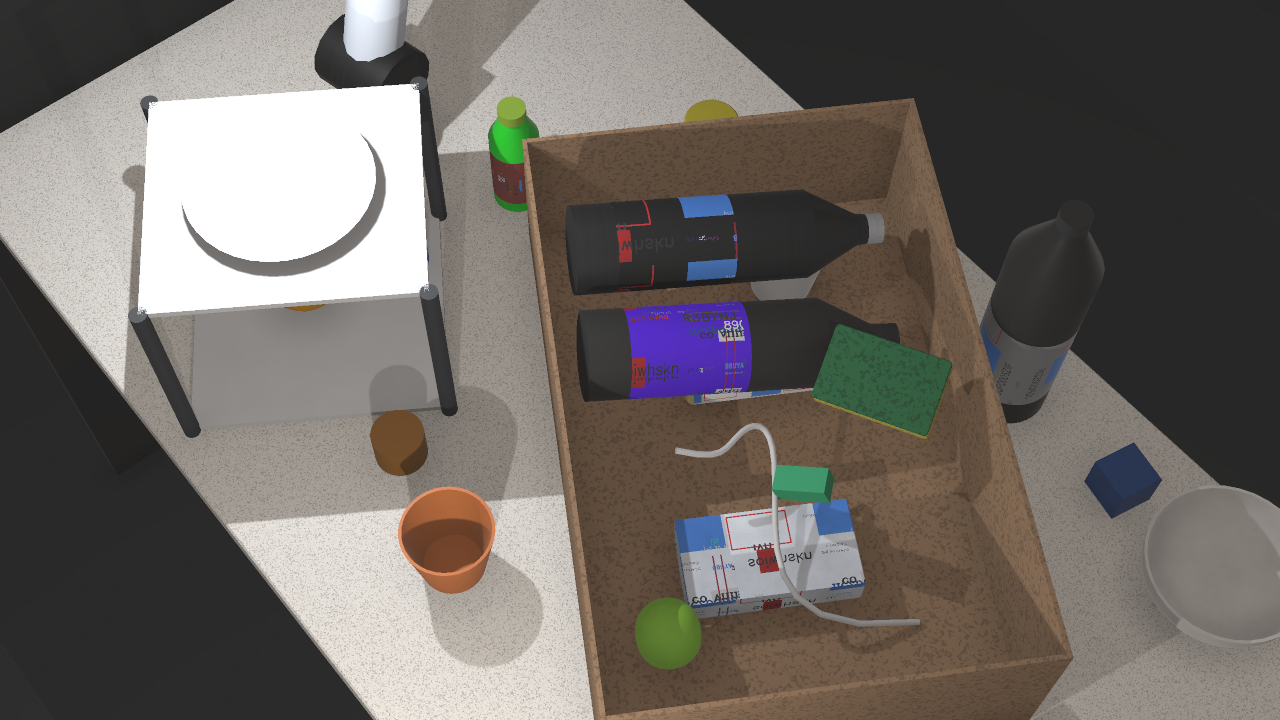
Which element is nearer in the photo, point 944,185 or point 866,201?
point 866,201

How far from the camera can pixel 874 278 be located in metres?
1.775

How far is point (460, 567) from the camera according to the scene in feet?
5.254

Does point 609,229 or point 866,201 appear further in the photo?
point 866,201

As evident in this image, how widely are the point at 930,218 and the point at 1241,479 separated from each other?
1.122 m

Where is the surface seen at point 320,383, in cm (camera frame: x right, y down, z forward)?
(-32.7, 2.4, 169.6)

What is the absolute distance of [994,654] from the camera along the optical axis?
156.7 cm

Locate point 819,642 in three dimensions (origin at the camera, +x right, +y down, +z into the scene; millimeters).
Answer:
(170, 268, 1570)

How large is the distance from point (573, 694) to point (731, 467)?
0.920ft

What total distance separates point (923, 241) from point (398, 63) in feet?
1.862

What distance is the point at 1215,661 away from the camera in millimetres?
1570

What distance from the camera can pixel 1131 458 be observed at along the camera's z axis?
5.328ft

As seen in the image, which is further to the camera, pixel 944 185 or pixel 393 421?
pixel 944 185

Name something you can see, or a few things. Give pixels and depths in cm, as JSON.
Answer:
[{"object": "bottle", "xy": [1040, 307], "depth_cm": 150.3}]

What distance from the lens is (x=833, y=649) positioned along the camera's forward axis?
156.7cm

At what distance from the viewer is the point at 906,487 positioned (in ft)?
5.422

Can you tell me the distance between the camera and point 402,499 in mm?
1640

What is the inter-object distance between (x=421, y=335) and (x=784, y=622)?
0.480 metres
